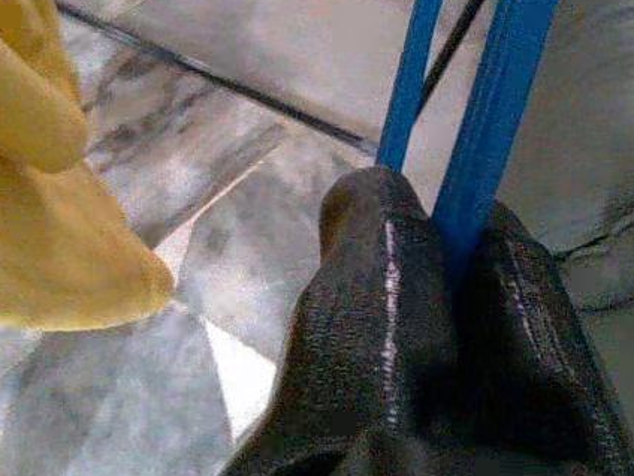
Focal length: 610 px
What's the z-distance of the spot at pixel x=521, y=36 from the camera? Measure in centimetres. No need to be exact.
~7 centimetres
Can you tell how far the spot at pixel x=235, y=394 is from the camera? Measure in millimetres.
~728 millimetres
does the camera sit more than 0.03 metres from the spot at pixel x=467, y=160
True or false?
true
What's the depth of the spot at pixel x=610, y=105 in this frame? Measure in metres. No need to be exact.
~0.50 metres
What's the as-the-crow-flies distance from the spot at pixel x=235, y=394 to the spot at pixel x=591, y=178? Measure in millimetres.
~465 millimetres
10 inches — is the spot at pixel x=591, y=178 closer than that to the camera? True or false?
false
